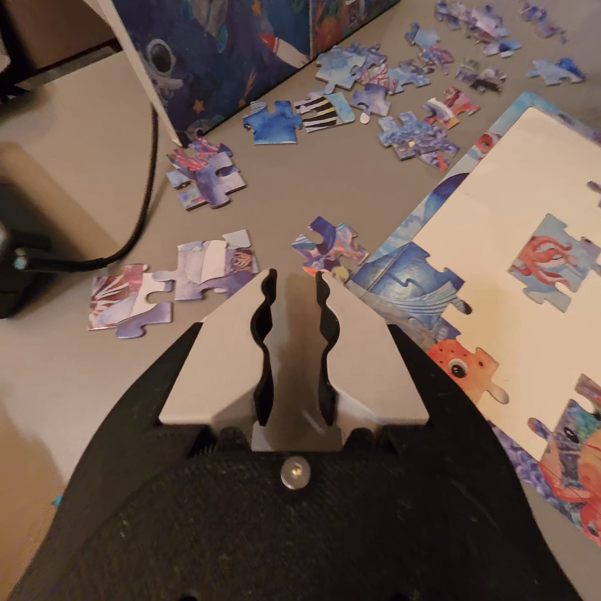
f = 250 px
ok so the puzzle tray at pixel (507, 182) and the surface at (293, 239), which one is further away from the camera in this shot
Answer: The puzzle tray at pixel (507, 182), I'd say.
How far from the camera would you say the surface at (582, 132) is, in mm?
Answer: About 235mm from the camera.
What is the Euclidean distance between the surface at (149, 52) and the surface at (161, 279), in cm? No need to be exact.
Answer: 13cm or so.
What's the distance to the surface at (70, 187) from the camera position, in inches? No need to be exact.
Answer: Somewhere near 7in.
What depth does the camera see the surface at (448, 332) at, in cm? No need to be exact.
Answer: The surface at (448, 332) sits about 17cm away.
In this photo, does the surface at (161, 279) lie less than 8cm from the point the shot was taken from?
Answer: no
